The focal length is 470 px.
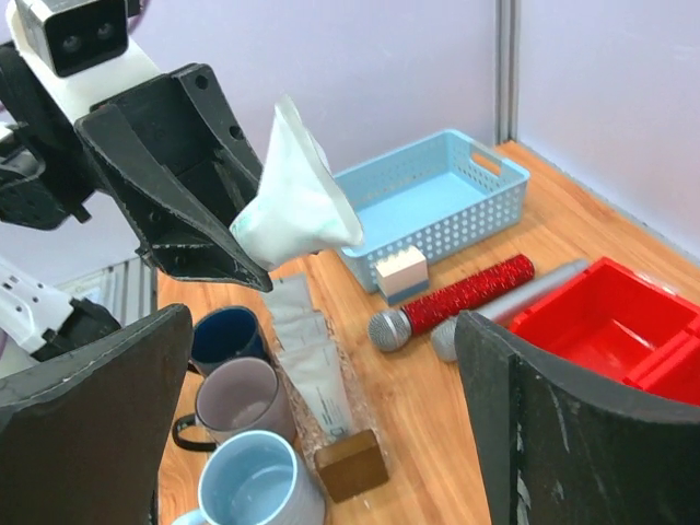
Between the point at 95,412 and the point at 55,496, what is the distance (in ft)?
0.052

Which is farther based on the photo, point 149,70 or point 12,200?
point 12,200

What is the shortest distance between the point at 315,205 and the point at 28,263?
0.847m

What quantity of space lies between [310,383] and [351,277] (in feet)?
1.029

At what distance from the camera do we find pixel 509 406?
0.327 ft

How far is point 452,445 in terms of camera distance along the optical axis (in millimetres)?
489

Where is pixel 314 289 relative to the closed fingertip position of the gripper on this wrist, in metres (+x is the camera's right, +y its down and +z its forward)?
(-0.045, 0.023, 0.557)

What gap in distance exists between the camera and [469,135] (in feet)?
3.058

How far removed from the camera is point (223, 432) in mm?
449

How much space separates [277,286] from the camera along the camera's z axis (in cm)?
45.8

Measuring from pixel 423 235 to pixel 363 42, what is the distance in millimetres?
352

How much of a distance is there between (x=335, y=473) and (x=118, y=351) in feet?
1.225

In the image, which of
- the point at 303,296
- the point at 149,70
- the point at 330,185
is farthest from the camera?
the point at 303,296

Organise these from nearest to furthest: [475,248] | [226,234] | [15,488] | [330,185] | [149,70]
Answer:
[15,488] → [330,185] → [226,234] → [149,70] → [475,248]

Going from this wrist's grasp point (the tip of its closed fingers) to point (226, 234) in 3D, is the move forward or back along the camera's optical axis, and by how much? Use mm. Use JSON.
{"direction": "forward", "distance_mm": 83}

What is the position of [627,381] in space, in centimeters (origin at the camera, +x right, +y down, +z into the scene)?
(24.8, 10.6, 42.2)

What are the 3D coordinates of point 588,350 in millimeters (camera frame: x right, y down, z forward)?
(271, 100, 536)

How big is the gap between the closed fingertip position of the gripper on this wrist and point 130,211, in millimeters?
155

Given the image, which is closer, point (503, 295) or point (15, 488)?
point (15, 488)

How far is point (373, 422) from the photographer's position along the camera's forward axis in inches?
19.09

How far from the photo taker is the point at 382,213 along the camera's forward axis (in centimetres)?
81.2

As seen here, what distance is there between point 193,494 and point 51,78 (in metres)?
0.438

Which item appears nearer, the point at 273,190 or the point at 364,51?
the point at 273,190

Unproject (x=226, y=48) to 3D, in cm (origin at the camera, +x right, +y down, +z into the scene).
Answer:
(-18.6, -32.3, 70.1)

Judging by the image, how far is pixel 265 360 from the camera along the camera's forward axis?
55.0 cm

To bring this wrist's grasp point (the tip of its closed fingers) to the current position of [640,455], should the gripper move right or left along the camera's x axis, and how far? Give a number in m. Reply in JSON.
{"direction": "right", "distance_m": 0.044}

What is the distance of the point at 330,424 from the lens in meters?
0.439
